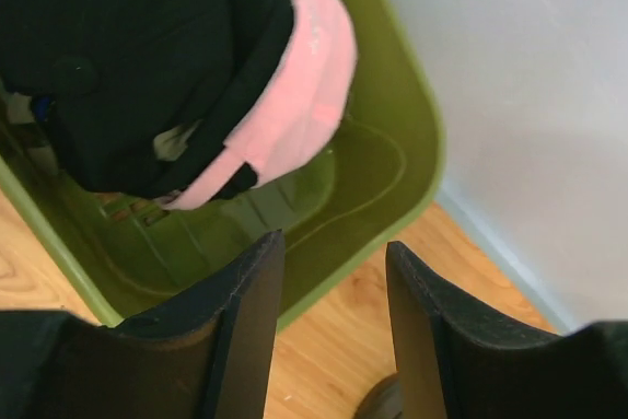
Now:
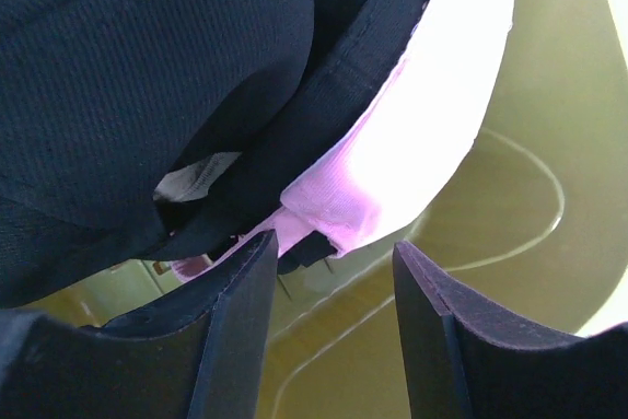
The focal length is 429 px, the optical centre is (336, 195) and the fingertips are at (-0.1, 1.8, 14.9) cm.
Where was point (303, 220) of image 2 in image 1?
[238, 154]
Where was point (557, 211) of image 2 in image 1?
[402, 167]
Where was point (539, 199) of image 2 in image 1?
[393, 162]
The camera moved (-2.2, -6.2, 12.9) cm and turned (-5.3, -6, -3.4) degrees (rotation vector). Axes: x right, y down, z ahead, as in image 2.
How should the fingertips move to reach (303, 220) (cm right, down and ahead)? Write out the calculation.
Same point in image 1: (238, 154)
Lens distortion: small
Without the rotation = (238, 154) rotated by (5.3, 6, 3.4) degrees = (287, 110)
Disparity in y = 110 - 220 = -110 px
Pixels from centre = 110 - 195 = -85 px
Depth = (focal length * move down - pixels from centre * move ahead) / disparity = (429 * (-6.2) - (-85) * 12.9) / (-110) = (-2659.8 - (-1096.5)) / (-110) = -1563.3 / (-110) = 14.2 cm
Right of the camera = (x - centre x) * depth / focal length = (303 - 336) * 14.2 / 429 = -1.1 cm
Down from the camera = (y - centre y) * depth / focal length = (220 - 195) * 14.2 / 429 = 0.8 cm
Offset = (right, down, depth) - fingertips = (-1.1, 0.8, 14.2) - (-0.1, 1.8, 14.9) = (-1.0, -1.0, -0.7) cm
If I closed now, would that point be between the fingertips? maybe
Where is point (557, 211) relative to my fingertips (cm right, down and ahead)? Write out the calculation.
Same point in image 1: (402, 167)
Lens distortion: small
Without the rotation = (402, 167) rotated by (5.3, 6, 3.4) degrees = (453, 131)
Disparity in x = 453 - 557 = -104 px
Pixels from centre = 453 - 336 = 117 px
Depth = (focal length * move right - pixels from centre * move ahead) / disparity = (429 * (-2.2) - 117 * 12.9) / (-104) = (-943.8 - 1509.3) / (-104) = -2453.1 / (-104) = 23.6 cm
Right of the camera = (x - centre x) * depth / focal length = (557 - 336) * 23.6 / 429 = 12.2 cm
Down from the camera = (y - centre y) * depth / focal length = (211 - 195) * 23.6 / 429 = 0.9 cm
Offset = (right, down, depth) - fingertips = (12.2, 0.9, 23.6) - (-0.1, 1.8, 14.9) = (12.3, -0.9, 8.7) cm
If I closed now, would that point be between the fingertips? no
